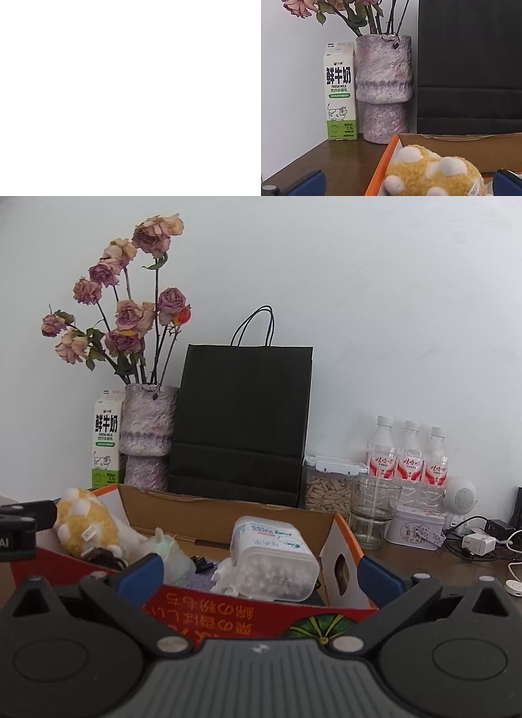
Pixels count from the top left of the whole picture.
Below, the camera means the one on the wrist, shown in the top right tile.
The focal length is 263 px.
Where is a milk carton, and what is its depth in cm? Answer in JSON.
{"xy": [339, 90], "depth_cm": 59.2}
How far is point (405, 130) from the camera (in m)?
0.603
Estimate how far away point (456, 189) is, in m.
0.206
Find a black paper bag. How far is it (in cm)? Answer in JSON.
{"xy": [477, 61], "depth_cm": 52.0}
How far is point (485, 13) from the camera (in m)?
0.506
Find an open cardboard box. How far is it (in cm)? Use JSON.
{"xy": [376, 173], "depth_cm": 25.1}
